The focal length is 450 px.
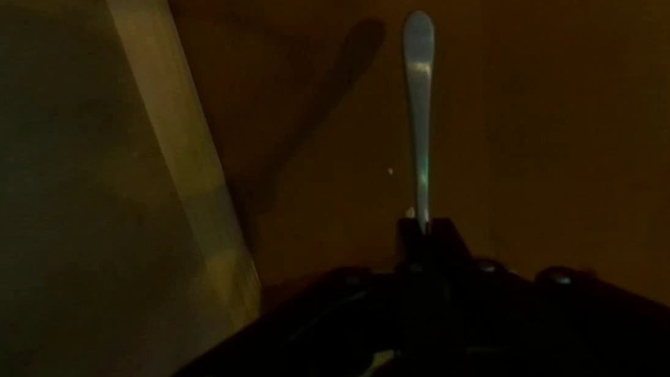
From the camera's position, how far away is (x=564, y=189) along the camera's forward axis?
0.232m

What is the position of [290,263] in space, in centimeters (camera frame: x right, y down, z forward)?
(-3.0, 5.0, 30.1)

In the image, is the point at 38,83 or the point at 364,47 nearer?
the point at 38,83

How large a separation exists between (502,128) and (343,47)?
89 mm

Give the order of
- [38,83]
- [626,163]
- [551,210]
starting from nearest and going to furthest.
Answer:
1. [38,83]
2. [626,163]
3. [551,210]

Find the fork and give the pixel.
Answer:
(419, 89)

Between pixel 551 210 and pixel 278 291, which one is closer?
pixel 551 210

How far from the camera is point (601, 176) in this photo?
225 mm

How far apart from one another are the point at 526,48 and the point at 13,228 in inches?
8.52

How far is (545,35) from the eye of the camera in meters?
0.201

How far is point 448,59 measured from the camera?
0.706 ft

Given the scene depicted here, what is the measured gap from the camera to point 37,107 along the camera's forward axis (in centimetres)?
16.2

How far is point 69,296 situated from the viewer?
0.174m

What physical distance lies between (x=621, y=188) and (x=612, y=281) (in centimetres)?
6.1

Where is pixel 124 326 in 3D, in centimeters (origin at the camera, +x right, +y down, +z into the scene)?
(-9.2, 6.1, 20.0)

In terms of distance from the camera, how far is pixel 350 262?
0.289m

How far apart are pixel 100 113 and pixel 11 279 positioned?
0.071m

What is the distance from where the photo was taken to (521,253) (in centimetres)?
25.7
